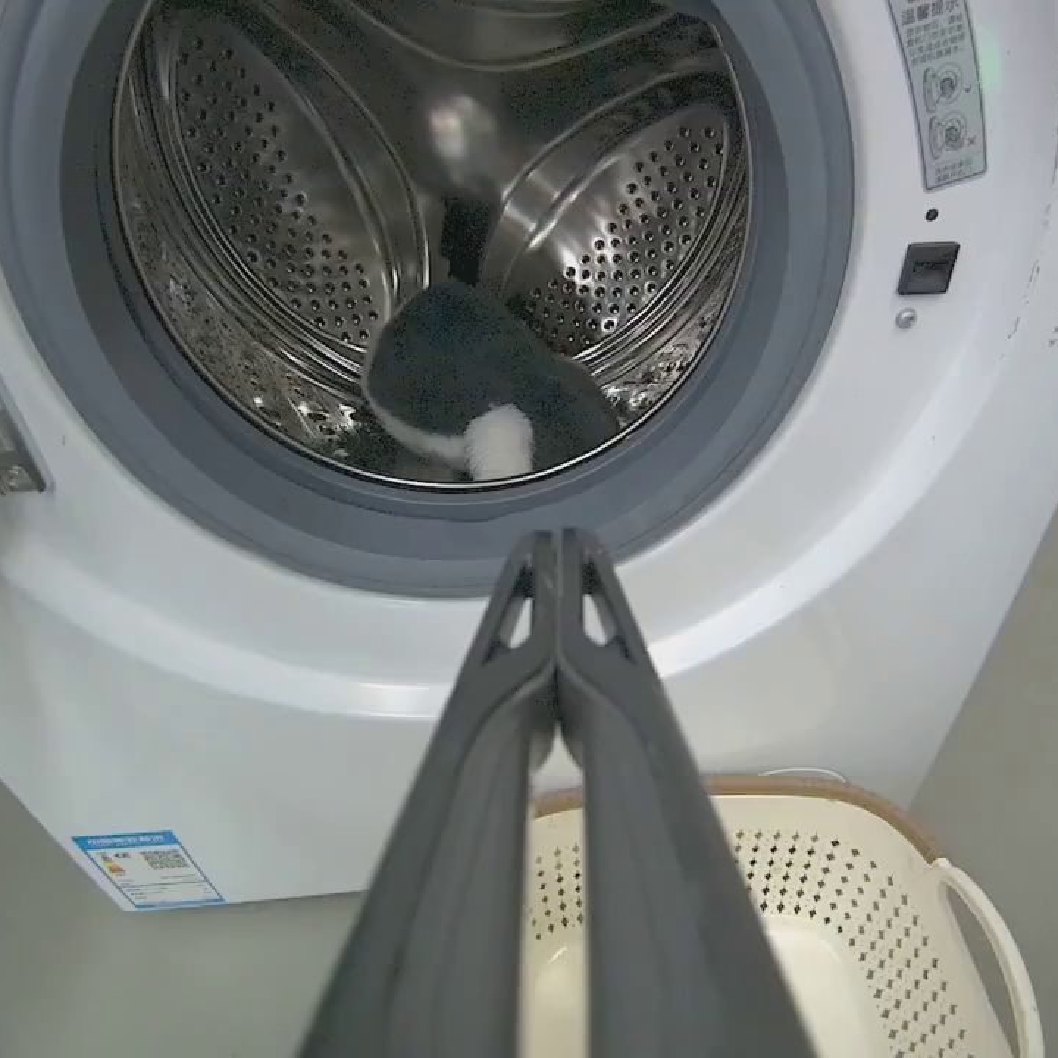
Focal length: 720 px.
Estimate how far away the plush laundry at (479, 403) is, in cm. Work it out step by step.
Real size: about 12.9 cm
Opposite edges: (432, 461), (537, 335)
Apparent size = sqrt((537 - 432)^2 + (461 - 335)^2) = 164 px
Depth = focal length * real size / apparent size = 720 * 12.9 / 164 = 56.6 cm
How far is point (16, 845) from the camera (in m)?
0.603
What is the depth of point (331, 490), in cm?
42.0
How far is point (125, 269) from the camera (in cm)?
33.5
